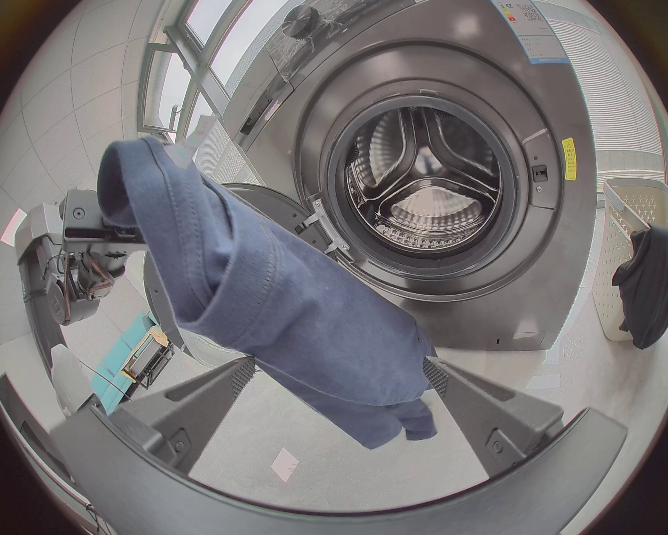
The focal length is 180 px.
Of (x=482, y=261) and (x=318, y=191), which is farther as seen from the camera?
(x=318, y=191)

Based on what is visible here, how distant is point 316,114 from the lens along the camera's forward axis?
0.777 feet

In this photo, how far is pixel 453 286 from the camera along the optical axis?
0.323m

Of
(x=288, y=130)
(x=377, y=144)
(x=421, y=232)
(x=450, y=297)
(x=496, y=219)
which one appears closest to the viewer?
(x=496, y=219)

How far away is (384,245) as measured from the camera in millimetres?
416

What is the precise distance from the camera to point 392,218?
612 millimetres

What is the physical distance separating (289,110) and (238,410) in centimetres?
109.2

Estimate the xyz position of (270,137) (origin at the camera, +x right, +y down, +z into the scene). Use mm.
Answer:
(-128, -256, 298)

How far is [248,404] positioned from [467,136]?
1.255 m

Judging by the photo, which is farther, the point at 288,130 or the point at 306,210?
the point at 306,210

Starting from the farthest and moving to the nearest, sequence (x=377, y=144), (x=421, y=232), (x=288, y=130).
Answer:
(x=421, y=232) > (x=377, y=144) > (x=288, y=130)

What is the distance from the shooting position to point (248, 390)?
73.1 cm

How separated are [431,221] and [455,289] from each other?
0.288 meters

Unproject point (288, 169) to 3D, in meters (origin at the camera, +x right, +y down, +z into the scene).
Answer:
(-0.094, -0.200, 0.337)

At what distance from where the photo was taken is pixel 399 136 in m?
0.423

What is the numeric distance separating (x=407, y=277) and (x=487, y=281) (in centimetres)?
16.4

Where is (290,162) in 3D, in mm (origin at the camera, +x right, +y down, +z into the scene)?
(-88, -209, 323)

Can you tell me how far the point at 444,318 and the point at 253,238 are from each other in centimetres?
45.6

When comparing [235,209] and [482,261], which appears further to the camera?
[482,261]

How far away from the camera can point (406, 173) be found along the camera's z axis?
48.3 cm

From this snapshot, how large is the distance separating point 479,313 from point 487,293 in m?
0.075

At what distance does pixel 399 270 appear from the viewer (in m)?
0.374

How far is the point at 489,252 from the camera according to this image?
24.1cm
